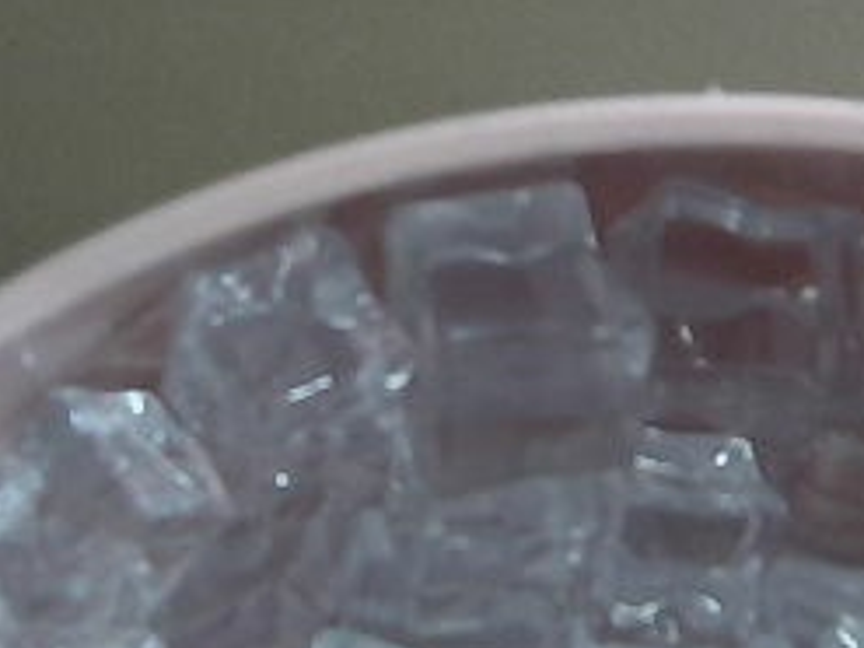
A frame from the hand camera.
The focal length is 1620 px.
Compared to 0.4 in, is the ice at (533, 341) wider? yep
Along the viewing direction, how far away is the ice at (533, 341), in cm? Roughly 16.0 cm from the viewpoint.
